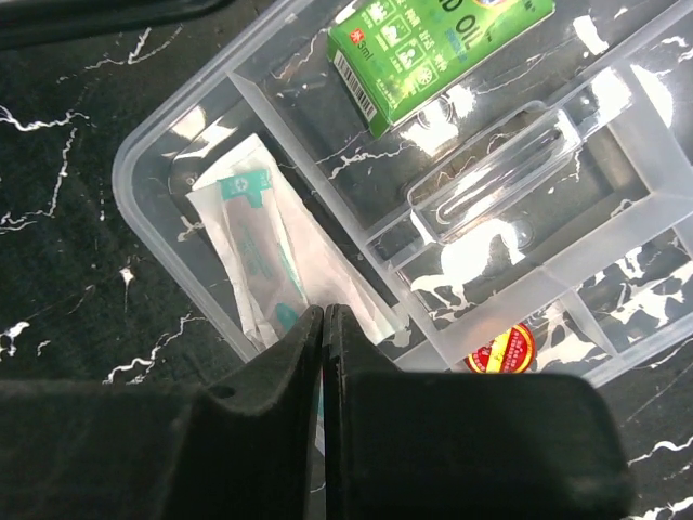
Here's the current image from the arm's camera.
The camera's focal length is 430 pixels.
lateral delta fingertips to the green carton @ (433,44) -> 3.4 centimetres right
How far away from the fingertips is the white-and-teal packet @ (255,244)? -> 3.4 centimetres
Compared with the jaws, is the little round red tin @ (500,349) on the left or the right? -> right
